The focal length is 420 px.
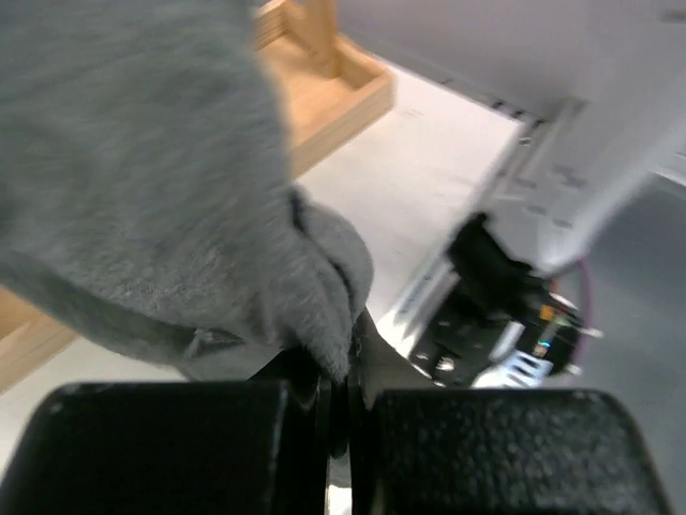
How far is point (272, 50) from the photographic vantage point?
1.975ft

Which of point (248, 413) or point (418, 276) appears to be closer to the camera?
point (248, 413)

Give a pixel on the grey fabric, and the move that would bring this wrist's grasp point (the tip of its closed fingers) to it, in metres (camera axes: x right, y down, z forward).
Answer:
(161, 193), offset (-0.056, -0.038, -0.017)

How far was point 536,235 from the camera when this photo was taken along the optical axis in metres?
0.266

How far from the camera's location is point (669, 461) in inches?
14.04

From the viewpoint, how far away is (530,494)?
0.096 feet

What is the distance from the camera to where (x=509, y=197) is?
0.281 meters

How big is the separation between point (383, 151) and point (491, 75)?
20.0 cm

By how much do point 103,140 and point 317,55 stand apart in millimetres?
493

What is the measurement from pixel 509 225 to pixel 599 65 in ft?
1.105

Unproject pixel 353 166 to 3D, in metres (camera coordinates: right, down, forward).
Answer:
(0.013, -0.111, 0.517)

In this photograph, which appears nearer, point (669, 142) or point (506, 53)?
point (669, 142)

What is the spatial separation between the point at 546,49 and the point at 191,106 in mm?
516

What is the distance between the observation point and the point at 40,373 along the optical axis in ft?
1.421

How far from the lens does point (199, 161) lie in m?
0.133

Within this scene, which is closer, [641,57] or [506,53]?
[641,57]

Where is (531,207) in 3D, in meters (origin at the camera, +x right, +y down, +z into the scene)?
(0.120, -0.031, 0.264)

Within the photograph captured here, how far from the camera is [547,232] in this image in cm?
26.0
